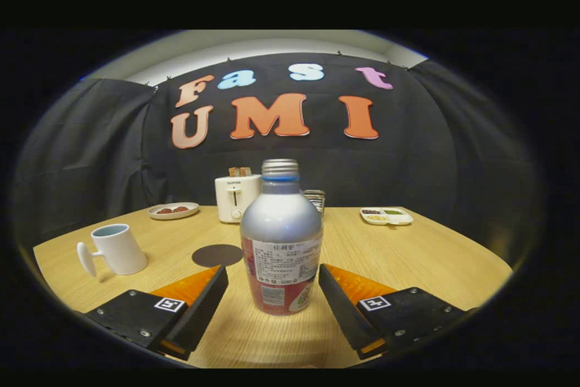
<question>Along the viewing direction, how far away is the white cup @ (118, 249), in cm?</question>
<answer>22.1 cm, roughly.</answer>
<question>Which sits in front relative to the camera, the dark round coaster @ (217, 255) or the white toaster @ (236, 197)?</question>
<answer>The dark round coaster is the nearer one.</answer>
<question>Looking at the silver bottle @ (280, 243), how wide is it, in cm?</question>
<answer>Best guess: 6.8 cm.</answer>
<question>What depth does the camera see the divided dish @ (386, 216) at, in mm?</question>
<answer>Estimated at 513 mm.</answer>
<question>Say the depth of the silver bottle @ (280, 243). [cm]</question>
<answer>Somewhere near 13.4 cm.</answer>
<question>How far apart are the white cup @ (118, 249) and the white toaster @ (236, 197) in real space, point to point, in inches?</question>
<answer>Looks like 14.7 in.</answer>
